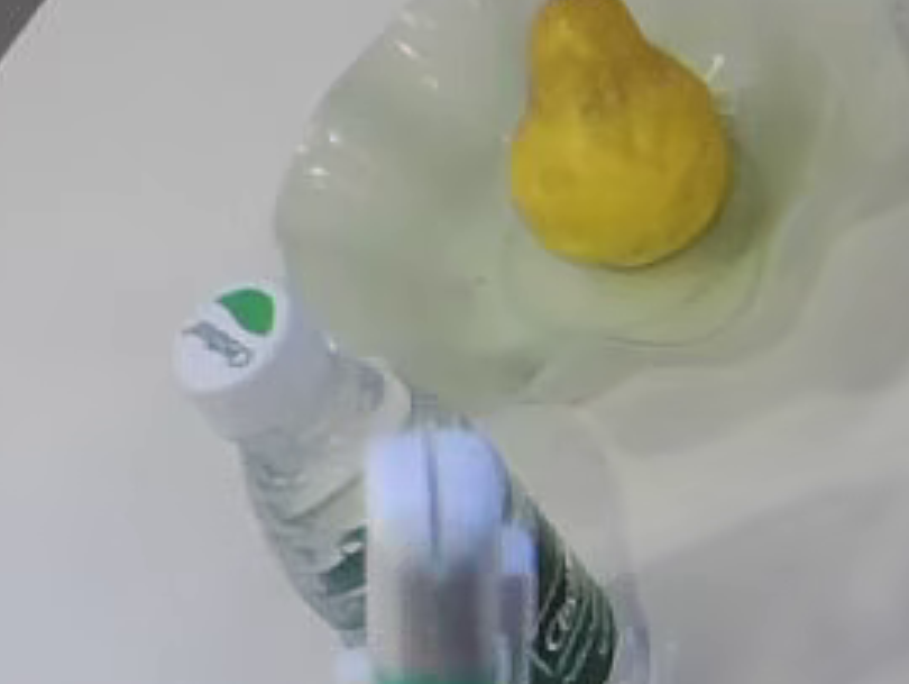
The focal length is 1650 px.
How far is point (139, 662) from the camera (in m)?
0.581
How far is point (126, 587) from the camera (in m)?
0.606
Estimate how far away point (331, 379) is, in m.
0.362
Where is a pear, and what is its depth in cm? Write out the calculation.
Pixel: (617, 149)
Opposite edges: (529, 98), (722, 129)
Span in pixels = √((722 - 529)² + (129 - 98)²) = 195 px
True span ≈ 6.1 cm
Depth = focal length × true span / span in pixels = 1650 × 6.1 / 195 = 51.6 cm
